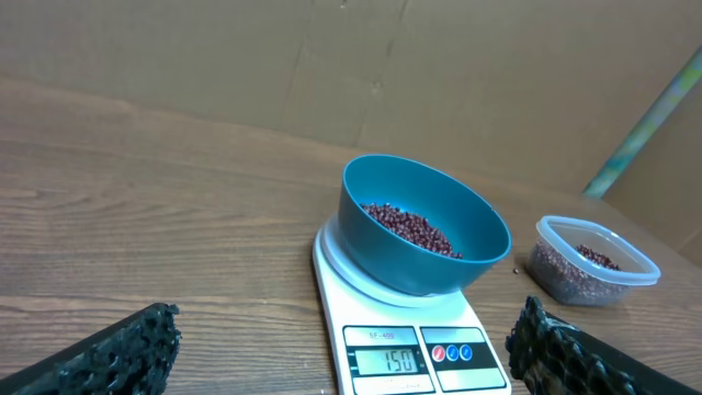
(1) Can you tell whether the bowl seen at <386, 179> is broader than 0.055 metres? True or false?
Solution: true
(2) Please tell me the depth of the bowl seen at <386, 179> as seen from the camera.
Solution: It's about 41 centimetres away.
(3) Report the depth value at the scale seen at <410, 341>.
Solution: That's 30 centimetres.
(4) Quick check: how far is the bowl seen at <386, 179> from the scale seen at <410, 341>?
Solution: Around 18 centimetres.
